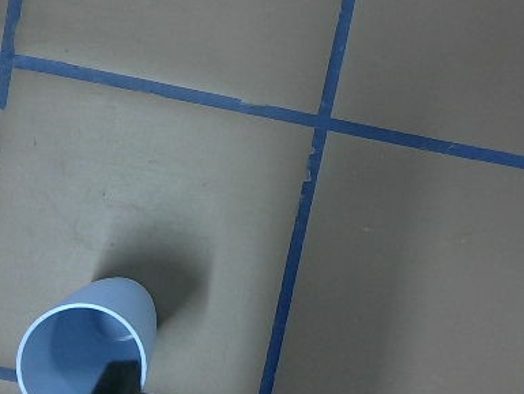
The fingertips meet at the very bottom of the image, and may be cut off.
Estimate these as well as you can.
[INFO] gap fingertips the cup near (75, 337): 34 centimeters
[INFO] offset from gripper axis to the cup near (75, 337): 16 centimeters left, then 11 centimeters down
